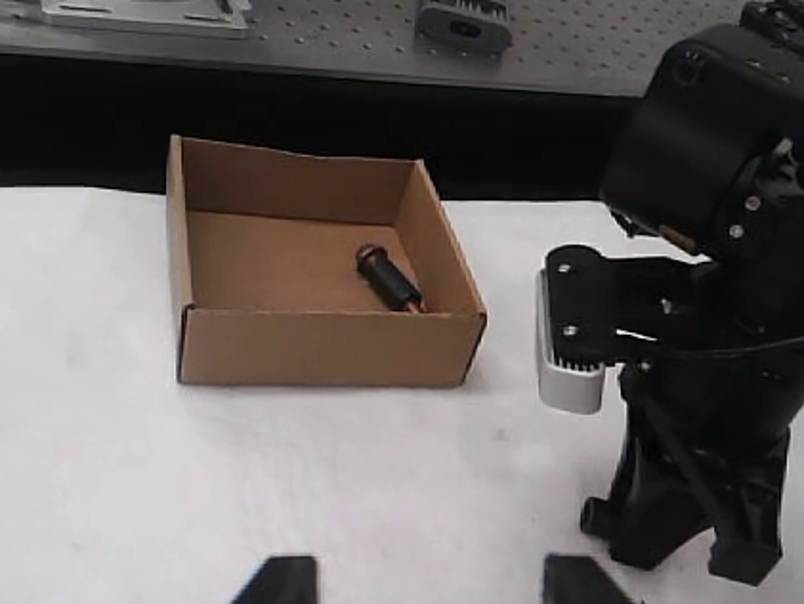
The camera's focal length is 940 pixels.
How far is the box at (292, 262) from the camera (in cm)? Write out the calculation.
Actual span ≈ 15.5 cm
Opposite edges: (169, 261), (467, 264)
Span in the image = sqrt((467 - 169)^2 + (264 - 261)^2) = 298 px
Distance = focal length * actual span / span in the image = 940 * 15.5 / 298 = 48.9 cm
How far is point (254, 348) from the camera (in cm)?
45.3
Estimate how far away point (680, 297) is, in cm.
35.5
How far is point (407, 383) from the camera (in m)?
0.494
